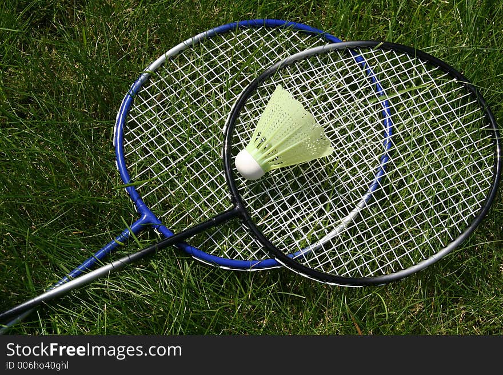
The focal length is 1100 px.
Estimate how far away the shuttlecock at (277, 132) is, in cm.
88.5
